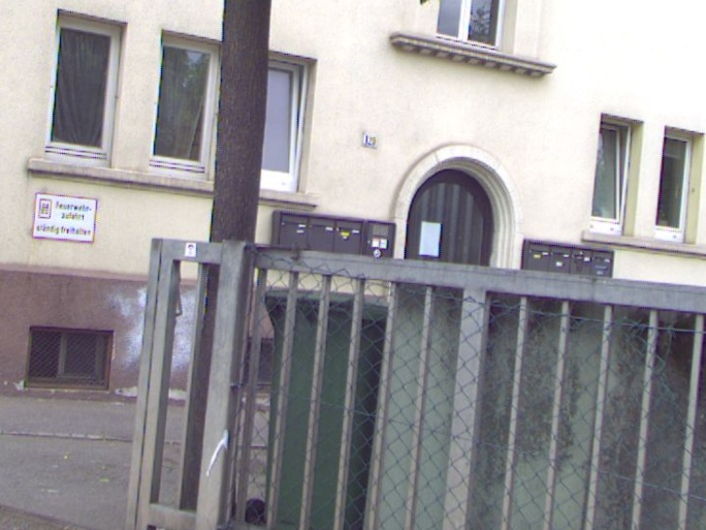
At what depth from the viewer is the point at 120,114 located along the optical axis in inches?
317

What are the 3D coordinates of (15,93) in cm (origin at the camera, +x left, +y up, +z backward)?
(259, 127, -768)

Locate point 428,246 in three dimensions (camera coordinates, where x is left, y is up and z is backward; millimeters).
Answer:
(-704, 174, -9668)

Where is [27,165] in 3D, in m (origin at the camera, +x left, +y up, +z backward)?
(2.52, 0.74, -7.75)

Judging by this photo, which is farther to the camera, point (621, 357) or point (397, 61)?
point (397, 61)

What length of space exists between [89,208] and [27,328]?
1.02m

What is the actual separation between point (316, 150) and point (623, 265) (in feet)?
12.0

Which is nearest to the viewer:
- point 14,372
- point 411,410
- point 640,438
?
point 640,438

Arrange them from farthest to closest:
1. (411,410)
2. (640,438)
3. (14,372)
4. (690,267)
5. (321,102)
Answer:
(690,267) → (321,102) → (14,372) → (411,410) → (640,438)

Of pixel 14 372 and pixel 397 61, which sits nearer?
pixel 14 372

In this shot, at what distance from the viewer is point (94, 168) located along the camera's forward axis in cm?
790

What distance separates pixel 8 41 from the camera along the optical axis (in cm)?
765

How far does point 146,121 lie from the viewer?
8.15 meters

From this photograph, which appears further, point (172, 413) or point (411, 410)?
point (172, 413)

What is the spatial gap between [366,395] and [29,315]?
14.8ft

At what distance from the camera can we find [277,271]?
3798mm

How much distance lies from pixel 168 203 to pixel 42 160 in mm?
1064

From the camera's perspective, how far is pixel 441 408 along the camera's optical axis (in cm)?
365

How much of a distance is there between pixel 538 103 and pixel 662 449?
7029 millimetres

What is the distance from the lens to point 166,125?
28.0 ft

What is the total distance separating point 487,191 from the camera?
9873 mm

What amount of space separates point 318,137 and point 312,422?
7.77 ft

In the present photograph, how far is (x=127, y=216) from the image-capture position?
8.14 m
